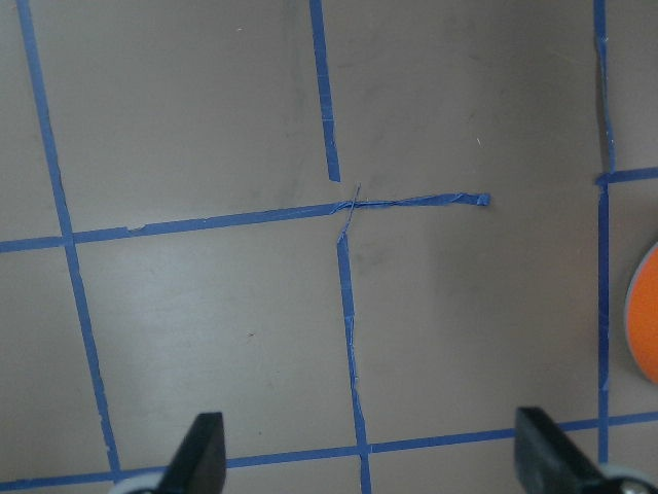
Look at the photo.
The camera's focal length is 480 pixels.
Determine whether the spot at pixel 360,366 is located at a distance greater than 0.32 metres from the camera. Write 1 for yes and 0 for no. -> 1
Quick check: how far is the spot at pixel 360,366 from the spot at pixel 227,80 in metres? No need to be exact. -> About 0.29 metres apart.
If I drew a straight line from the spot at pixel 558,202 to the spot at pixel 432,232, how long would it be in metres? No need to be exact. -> The distance is about 0.12 metres.
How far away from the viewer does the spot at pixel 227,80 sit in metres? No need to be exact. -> 0.41 metres or so.
